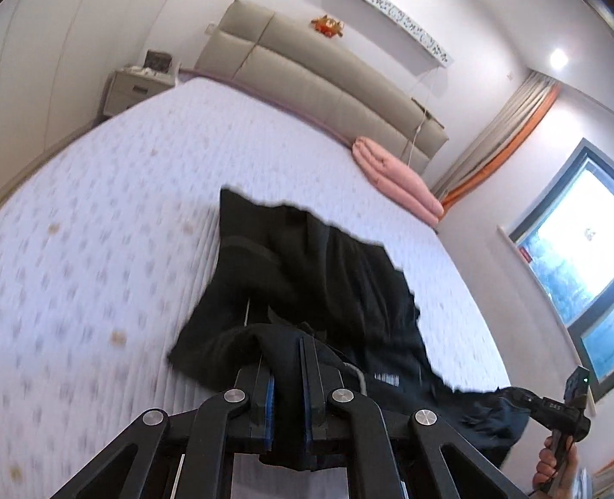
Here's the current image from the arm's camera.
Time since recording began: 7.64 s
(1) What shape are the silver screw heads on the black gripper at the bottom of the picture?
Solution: The screw heads are round.
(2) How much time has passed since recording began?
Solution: 7.64 seconds have passed since recording began.
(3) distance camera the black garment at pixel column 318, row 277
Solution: 14.8 in
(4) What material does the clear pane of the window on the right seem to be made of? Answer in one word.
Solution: Glass
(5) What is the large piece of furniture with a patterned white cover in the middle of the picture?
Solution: It is a bed.
